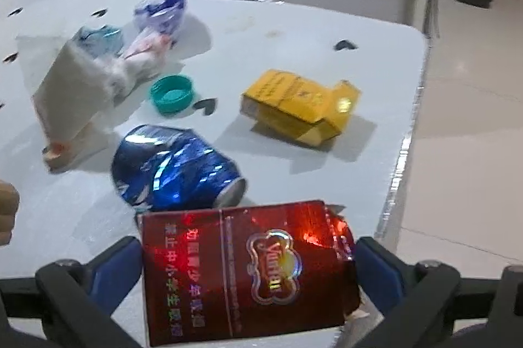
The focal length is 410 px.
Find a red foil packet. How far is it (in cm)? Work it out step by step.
Position in the image: (243, 272)
Endpoints: (143, 280), (353, 264)
Size in pixels = √((353 - 143)² + (280 - 264)²) = 211 px
Physical size ≈ 6.5 cm
Depth = focal length · physical size / size in pixels = 410 · 6.5 / 211 = 12.6 cm
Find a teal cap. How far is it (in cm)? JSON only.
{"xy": [172, 93], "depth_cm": 45.1}
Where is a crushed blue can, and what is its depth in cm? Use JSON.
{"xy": [177, 171], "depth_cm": 29.8}
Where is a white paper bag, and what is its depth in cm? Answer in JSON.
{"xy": [73, 97], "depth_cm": 36.4}
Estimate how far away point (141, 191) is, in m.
0.303
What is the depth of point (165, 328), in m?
0.110
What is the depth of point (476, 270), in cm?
100.6
